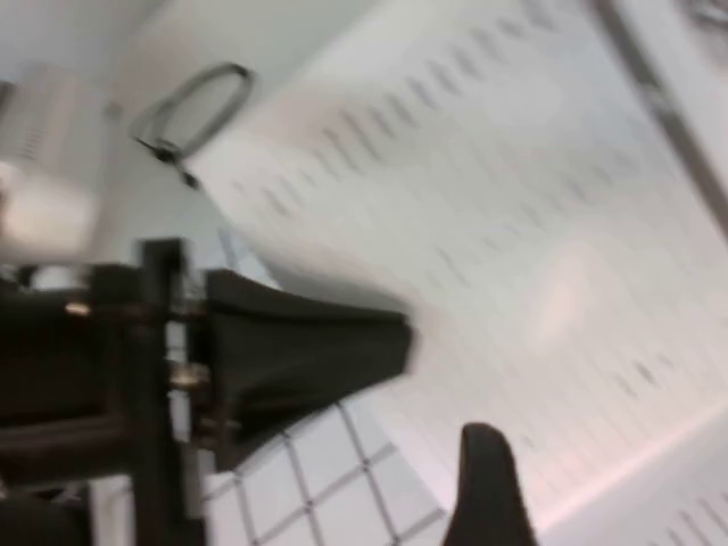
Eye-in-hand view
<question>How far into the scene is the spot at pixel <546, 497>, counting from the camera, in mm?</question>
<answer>274 millimetres</answer>
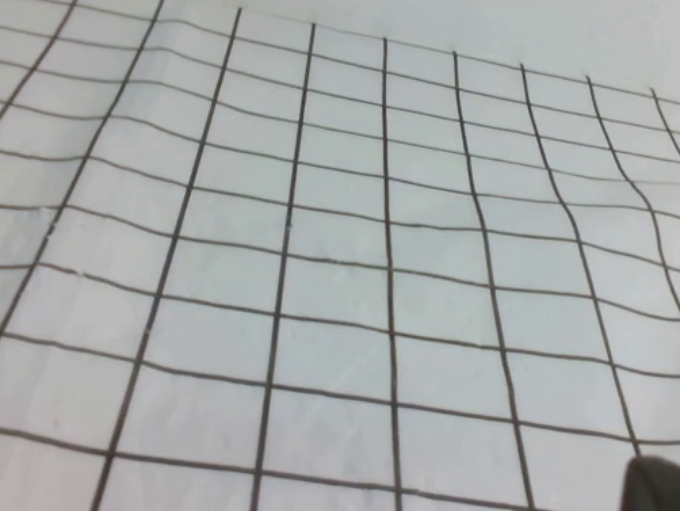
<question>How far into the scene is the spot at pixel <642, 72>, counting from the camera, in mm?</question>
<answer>627 millimetres</answer>
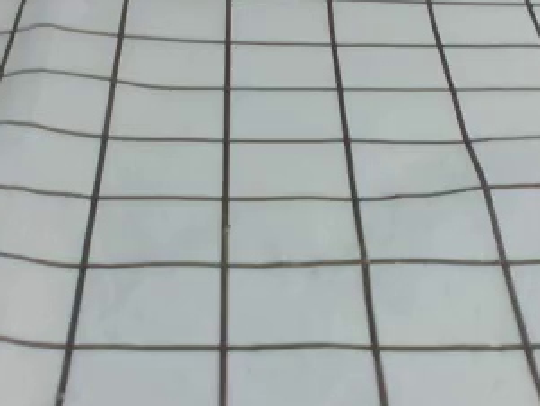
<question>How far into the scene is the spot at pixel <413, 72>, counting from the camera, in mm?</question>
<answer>580 millimetres</answer>
